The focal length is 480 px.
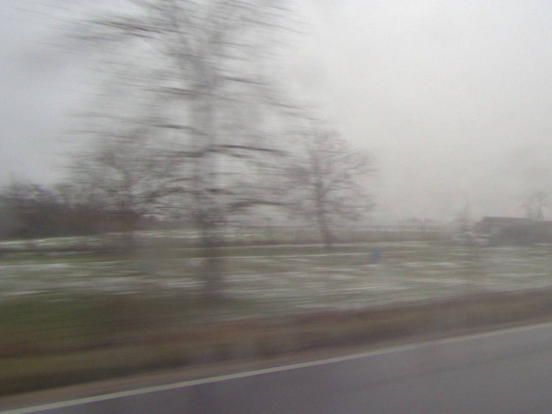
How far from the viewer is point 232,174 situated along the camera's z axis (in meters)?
13.9

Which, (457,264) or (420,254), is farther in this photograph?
(420,254)

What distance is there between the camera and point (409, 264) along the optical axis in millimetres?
25553

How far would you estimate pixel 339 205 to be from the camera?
13040mm

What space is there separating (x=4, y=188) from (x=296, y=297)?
8109 millimetres

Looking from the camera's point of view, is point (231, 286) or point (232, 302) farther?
point (231, 286)

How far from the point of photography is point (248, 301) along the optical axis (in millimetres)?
13937

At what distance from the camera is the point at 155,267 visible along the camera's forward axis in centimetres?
844

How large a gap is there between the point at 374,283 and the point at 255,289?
457 centimetres

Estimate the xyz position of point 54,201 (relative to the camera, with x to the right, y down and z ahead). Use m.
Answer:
(-5.17, -0.12, 11.95)

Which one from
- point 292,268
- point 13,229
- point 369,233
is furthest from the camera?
point 13,229

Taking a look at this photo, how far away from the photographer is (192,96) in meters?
14.3

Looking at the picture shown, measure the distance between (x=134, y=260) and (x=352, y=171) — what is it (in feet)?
19.3

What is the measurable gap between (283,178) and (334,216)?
1946mm

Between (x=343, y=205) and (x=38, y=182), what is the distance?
839cm

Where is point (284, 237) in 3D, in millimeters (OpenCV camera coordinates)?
(1010, 3177, 51101)

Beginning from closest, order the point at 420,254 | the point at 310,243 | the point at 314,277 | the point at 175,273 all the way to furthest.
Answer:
the point at 175,273 → the point at 314,277 → the point at 420,254 → the point at 310,243

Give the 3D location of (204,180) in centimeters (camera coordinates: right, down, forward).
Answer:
(-209, -76, 1471)

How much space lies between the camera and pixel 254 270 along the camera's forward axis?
2300cm

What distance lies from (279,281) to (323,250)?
55.3 feet

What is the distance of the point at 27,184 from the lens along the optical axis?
11.9 meters

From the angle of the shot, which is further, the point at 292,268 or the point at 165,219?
the point at 292,268

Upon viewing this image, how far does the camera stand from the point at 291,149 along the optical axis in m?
15.0
